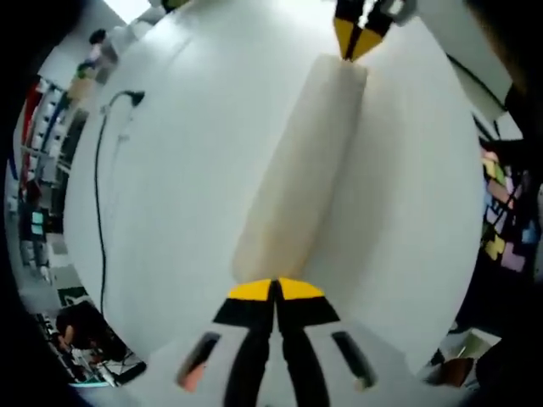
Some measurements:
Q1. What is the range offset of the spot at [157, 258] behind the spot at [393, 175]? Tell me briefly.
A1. Around 37 mm deeper.

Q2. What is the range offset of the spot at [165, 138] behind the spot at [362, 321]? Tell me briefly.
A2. Around 70 mm deeper.

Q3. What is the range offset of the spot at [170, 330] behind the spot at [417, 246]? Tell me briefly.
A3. Around 36 mm deeper.

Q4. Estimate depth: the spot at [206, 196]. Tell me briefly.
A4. About 171 mm from the camera.

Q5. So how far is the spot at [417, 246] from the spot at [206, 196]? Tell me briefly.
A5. I get 217 mm.

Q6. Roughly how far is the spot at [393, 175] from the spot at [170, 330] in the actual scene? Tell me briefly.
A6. That's roughly 326 mm.

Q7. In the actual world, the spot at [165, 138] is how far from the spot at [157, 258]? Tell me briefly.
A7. About 158 mm apart.

